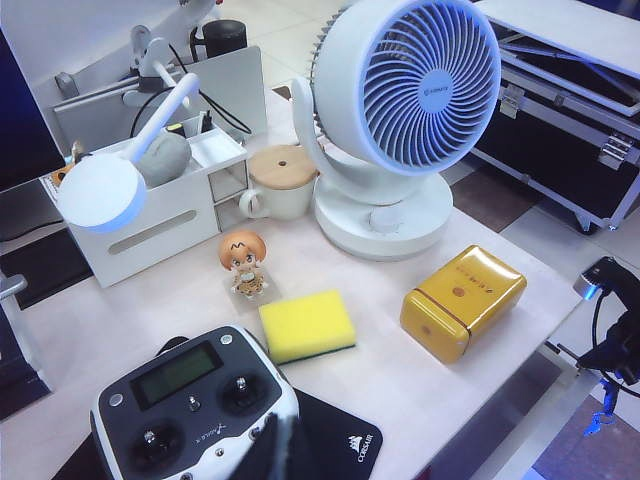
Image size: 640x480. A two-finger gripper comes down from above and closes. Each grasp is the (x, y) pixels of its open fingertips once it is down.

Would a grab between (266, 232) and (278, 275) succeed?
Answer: No

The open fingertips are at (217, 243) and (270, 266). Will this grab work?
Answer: Yes

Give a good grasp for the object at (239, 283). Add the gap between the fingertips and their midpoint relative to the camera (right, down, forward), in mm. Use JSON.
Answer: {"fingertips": [[207, 265], [278, 246]], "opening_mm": 89, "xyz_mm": [-105, 18, 557]}

